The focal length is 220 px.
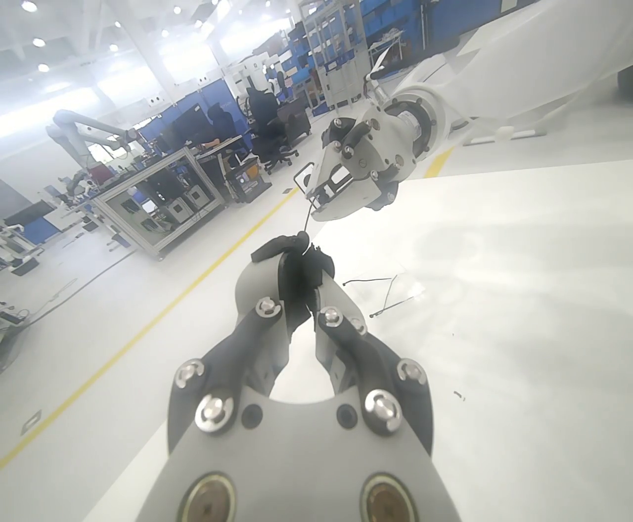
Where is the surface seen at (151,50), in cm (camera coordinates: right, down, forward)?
(-317.5, -432.1, 456.2)

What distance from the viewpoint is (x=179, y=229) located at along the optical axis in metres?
2.863

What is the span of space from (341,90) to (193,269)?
485.0 cm

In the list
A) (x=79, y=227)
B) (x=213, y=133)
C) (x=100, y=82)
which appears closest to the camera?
(x=213, y=133)

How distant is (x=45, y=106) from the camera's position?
13.649ft

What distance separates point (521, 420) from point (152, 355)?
1966 mm

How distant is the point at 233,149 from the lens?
3.348 meters

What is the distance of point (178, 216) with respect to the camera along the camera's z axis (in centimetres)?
290.5

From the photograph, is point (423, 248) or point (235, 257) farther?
point (235, 257)

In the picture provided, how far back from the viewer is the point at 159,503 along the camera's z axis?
0.045 m

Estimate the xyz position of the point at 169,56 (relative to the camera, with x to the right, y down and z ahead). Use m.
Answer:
(-3.014, -4.537, 4.919)

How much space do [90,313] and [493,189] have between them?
362.9cm

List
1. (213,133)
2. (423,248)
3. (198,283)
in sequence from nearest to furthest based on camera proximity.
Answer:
(423,248)
(198,283)
(213,133)

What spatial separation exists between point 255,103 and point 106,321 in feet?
11.852

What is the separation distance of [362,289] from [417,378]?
371 mm

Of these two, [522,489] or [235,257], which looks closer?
[522,489]

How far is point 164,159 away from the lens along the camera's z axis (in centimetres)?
273.8

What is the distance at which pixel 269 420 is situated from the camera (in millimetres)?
57

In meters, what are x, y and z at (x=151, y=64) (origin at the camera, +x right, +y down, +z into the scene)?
(-3.185, -4.061, 4.593)

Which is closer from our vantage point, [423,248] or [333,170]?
[333,170]

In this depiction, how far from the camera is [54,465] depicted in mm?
1252

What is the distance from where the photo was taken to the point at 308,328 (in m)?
0.418

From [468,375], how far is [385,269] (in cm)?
21.5
